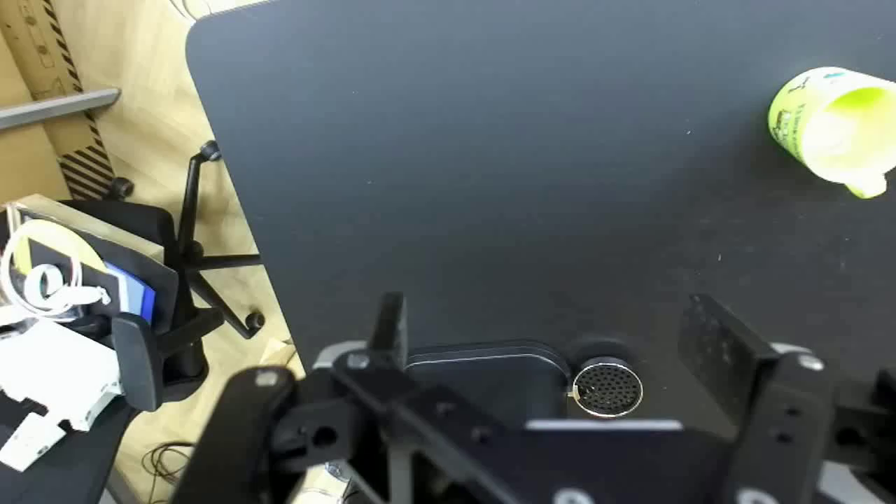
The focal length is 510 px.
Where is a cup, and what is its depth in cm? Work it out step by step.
Location: (798, 119)
Edge pixels: (820, 177), (852, 70)
Span in pixels = √((852 - 820)² + (177 - 70)²) = 112 px
Actual span ≈ 9.5 cm
Depth = focal length · actual span / span in pixels = 510 · 9.5 / 112 = 43.3 cm
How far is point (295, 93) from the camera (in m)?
0.62
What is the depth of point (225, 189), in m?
1.65
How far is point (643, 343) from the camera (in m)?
0.69
